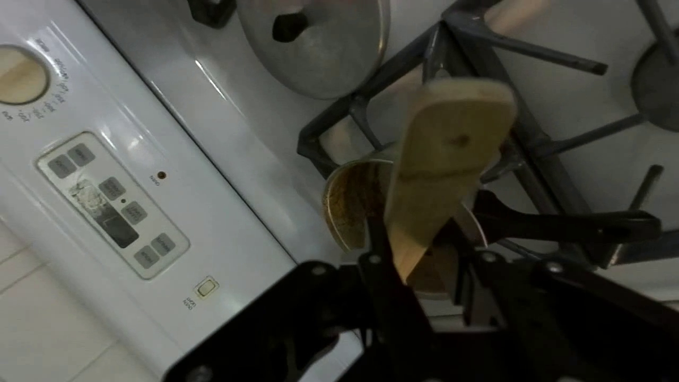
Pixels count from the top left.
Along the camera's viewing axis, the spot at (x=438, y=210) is 143 millimetres out.
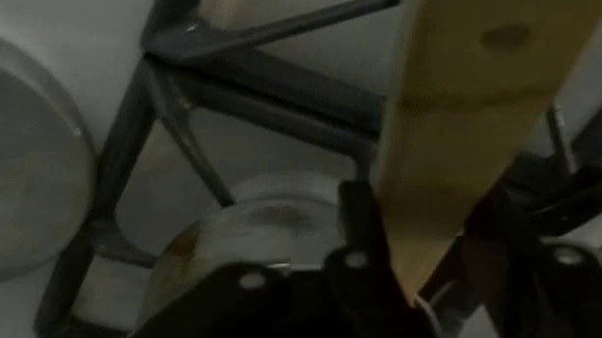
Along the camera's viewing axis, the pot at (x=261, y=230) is 356 millimetres out.
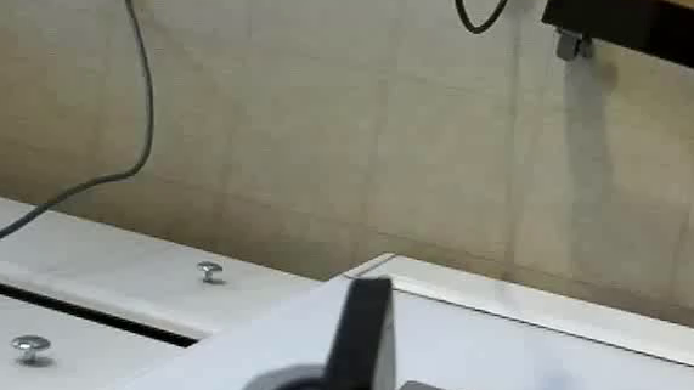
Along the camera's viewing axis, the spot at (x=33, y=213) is 1426 millimetres out.
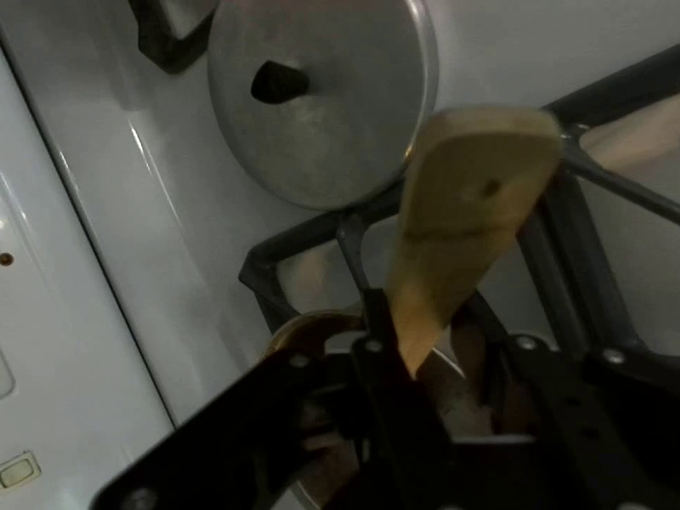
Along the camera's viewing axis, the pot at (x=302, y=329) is 294 millimetres out.
